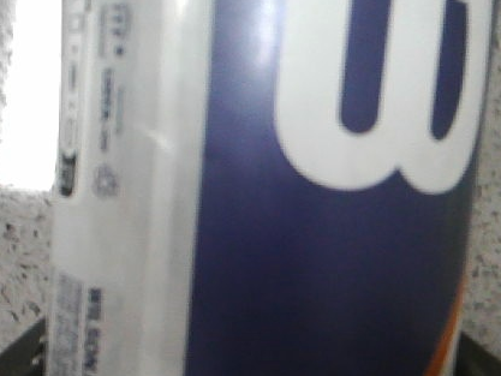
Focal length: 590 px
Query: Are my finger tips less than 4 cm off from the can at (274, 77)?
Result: no
